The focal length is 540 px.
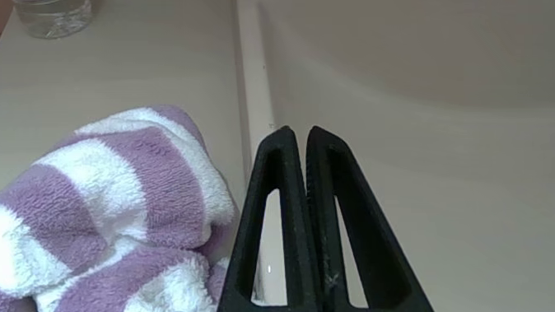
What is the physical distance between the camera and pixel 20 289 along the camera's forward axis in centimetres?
17.8

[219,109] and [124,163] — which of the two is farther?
[219,109]

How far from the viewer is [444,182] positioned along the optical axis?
0.420 metres

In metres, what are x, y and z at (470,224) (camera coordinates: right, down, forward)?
(0.140, 0.050, 0.393)

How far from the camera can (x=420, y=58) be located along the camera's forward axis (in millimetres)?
472

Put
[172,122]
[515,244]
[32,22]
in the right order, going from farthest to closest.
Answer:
[32,22]
[515,244]
[172,122]

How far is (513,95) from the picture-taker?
480mm

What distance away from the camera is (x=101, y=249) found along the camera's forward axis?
0.705 ft

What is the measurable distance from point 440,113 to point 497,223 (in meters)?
0.121

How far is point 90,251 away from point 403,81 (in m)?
0.345

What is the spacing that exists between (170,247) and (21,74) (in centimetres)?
33.7

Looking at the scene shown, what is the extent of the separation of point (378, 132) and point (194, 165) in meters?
0.245

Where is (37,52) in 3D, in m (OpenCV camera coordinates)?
(-0.231, -0.100, 0.506)

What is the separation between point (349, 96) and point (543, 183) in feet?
0.557

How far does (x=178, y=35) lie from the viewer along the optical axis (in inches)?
20.35

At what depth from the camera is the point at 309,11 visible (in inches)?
18.02

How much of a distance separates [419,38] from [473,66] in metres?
0.054

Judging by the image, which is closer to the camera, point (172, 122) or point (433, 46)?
point (172, 122)

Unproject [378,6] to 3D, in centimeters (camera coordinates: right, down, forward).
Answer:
(8.4, -12.5, 45.7)

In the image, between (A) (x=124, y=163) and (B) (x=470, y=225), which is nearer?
(A) (x=124, y=163)

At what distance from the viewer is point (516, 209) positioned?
15.88 inches

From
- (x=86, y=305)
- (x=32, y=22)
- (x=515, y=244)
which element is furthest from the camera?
(x=32, y=22)

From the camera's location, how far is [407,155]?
44.0 cm
